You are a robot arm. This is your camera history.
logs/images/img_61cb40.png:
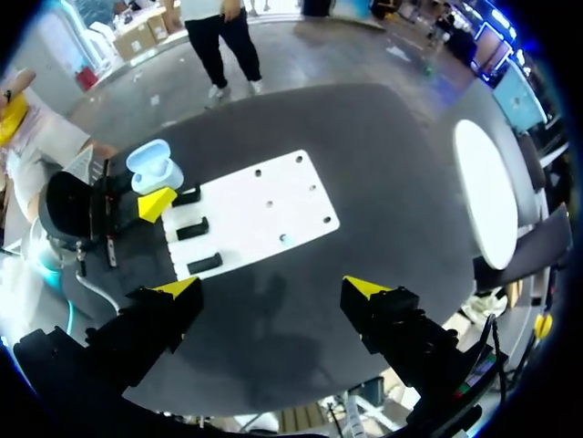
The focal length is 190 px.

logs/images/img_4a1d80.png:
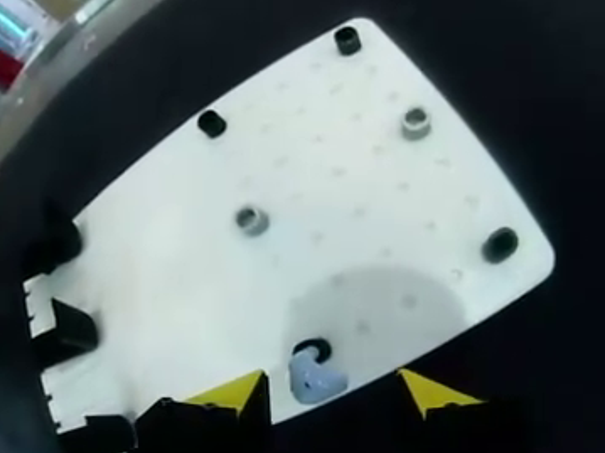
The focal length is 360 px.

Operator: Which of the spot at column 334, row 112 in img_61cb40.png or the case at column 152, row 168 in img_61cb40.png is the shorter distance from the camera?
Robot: The case at column 152, row 168 in img_61cb40.png.
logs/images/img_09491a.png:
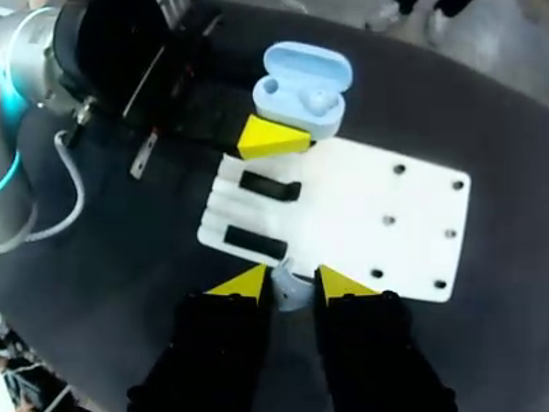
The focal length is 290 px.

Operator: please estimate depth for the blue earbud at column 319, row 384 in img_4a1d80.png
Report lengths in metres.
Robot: Around 0.105m.
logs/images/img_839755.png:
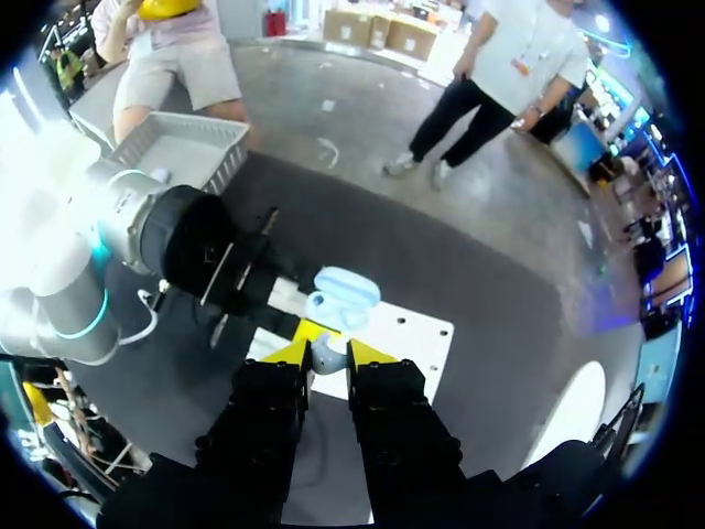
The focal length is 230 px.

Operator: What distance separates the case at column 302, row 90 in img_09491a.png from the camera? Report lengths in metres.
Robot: Around 0.142m.
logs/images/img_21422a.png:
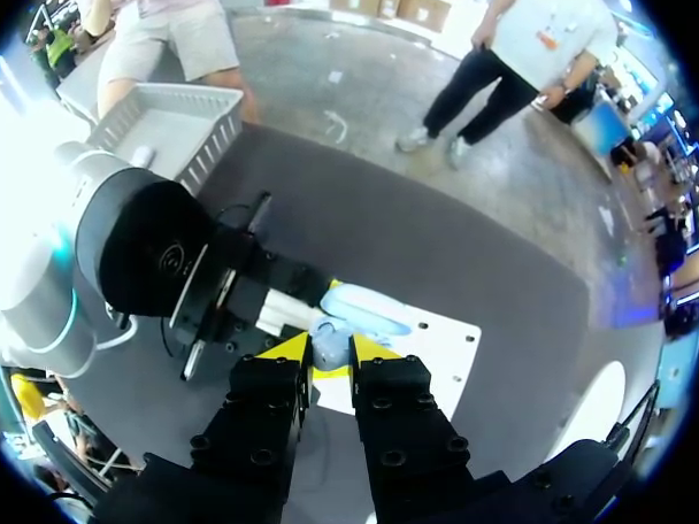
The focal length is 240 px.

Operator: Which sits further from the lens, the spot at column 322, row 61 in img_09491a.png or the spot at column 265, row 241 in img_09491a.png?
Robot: The spot at column 265, row 241 in img_09491a.png.
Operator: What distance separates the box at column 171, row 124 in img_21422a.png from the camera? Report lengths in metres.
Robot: Around 0.321m.
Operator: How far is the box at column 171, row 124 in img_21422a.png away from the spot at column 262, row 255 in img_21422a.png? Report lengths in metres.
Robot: Around 0.431m.
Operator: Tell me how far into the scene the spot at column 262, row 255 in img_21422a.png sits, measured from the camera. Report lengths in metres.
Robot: Around 0.140m.
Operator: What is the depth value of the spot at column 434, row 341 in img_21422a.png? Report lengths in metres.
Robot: Around 0.295m.
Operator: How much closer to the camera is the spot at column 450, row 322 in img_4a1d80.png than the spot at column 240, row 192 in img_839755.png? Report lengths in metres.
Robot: 0.263m.
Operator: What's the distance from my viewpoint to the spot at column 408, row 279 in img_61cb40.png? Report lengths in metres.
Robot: Around 0.301m.
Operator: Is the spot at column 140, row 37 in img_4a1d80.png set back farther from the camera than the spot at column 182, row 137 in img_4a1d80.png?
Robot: Yes.
